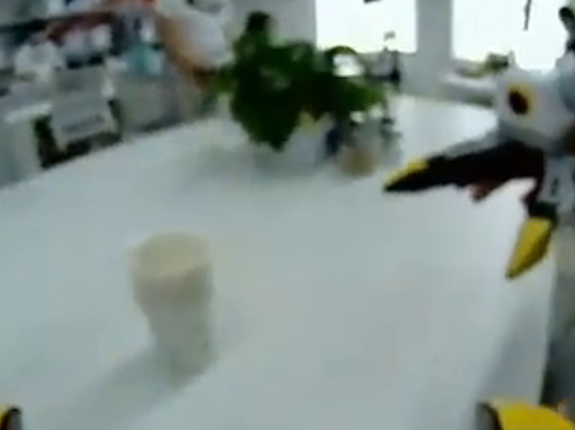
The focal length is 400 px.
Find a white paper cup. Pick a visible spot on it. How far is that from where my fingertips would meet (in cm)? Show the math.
Where the fingertips would meet: at (231, 394), depth ~ 12.4 cm
White paper cup: at (173, 293), depth ~ 31.6 cm
Forward = object depth - fingertip depth = 31.6 - 12.4 = 19.2 cm
Right of the fingertips ~ -5.0 cm
Down from the fingertips ~ -0.8 cm
Distance = sqrt(forward**2 + right**2 + down**2) = sqrt(19.2**2 + (-5.0)**2 + (-0.8)**2) = 19.9 cm
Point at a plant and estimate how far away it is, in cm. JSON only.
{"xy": [282, 87], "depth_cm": 71.1}
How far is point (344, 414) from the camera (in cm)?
31.0
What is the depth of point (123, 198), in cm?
79.6
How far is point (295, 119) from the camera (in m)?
0.788
